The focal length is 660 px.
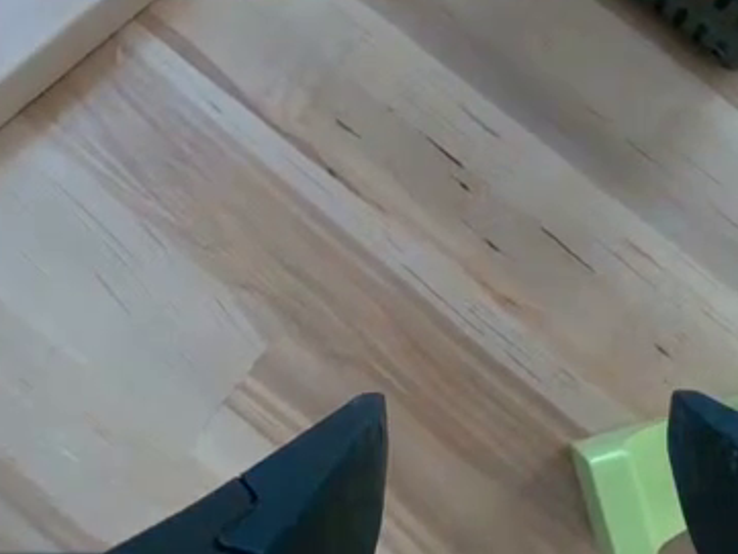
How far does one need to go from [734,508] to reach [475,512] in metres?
0.116

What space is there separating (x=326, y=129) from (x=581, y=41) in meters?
0.080

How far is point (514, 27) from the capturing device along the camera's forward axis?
0.196m

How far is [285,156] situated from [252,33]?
0.127ft

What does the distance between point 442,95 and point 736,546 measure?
152mm

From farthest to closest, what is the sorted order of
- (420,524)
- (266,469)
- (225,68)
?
(225,68) → (420,524) → (266,469)

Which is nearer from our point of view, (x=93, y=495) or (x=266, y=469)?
(x=266, y=469)

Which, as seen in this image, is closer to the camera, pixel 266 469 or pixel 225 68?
pixel 266 469

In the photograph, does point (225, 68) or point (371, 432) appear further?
point (225, 68)

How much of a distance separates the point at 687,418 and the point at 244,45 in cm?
16.9

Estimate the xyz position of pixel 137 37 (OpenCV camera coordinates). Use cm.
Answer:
(-6.7, -7.1, 21.2)

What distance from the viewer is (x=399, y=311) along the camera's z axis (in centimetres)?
19.3

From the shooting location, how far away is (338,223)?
0.198 meters

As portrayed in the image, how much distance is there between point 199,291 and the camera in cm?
20.2

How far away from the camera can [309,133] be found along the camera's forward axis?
0.663 feet

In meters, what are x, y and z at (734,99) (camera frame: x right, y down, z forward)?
(0.108, -0.053, 0.185)

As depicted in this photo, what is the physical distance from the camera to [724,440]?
3.08 inches

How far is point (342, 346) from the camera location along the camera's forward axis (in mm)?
195

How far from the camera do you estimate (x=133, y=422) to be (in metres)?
0.201

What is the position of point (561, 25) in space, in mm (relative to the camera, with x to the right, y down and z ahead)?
(58, -75, 194)

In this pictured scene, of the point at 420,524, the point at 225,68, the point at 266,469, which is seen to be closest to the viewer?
the point at 266,469

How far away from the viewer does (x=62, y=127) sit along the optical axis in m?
0.213

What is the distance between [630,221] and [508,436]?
0.072 meters
